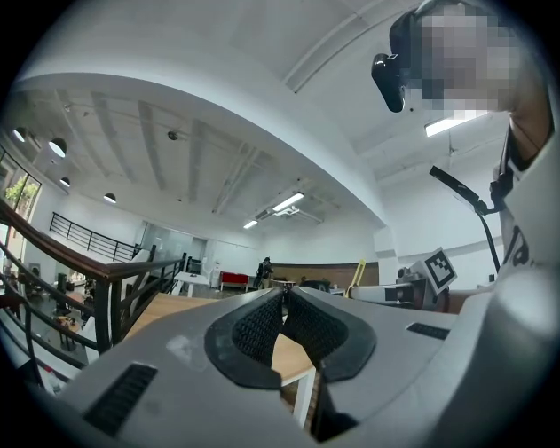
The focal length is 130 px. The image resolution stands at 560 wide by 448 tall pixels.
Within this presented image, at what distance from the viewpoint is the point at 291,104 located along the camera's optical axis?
130.0cm

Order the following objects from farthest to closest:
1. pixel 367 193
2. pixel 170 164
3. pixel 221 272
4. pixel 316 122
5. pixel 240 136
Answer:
pixel 221 272 → pixel 170 164 → pixel 367 193 → pixel 316 122 → pixel 240 136

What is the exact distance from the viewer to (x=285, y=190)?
12.860 feet

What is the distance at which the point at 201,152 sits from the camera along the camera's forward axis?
2900 millimetres

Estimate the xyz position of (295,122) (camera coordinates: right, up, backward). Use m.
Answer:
(0.167, 1.089, -1.233)

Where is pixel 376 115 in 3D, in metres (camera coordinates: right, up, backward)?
(1.609, 1.820, -1.567)

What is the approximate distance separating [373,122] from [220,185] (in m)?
4.456

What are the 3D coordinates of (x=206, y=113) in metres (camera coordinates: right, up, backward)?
(-0.575, 0.851, -0.790)

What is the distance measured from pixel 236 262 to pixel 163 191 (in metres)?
4.648

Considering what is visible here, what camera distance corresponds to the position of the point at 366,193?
6.544ft

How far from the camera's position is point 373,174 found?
2594 millimetres

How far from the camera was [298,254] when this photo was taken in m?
4.866

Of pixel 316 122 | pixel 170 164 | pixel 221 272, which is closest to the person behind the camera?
pixel 316 122

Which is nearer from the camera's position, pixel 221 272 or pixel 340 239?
pixel 340 239

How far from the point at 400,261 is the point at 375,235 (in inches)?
30.53

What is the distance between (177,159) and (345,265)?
5662 millimetres

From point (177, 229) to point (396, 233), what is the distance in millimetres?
7613

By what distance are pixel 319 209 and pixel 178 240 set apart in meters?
6.944

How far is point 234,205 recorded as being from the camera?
212.62 inches

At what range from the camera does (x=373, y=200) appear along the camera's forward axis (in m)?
2.149

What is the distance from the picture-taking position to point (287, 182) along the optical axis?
3.682 meters

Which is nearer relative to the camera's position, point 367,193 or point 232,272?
point 367,193
